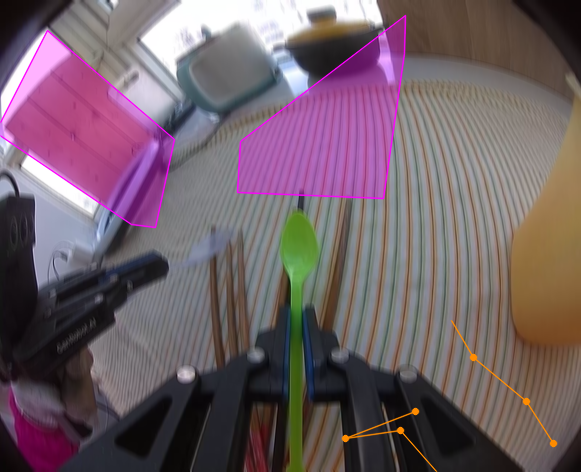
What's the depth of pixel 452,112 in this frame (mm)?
Roughly 164 mm.

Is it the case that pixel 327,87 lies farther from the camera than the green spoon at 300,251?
Yes.

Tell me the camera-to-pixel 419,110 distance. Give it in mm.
Roughly 181 mm.

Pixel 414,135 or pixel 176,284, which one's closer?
Pixel 414,135.

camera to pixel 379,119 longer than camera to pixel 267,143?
No.

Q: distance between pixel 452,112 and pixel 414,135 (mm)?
Roughly 73 mm.

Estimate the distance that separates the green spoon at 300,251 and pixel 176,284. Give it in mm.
Roughly 160 mm.

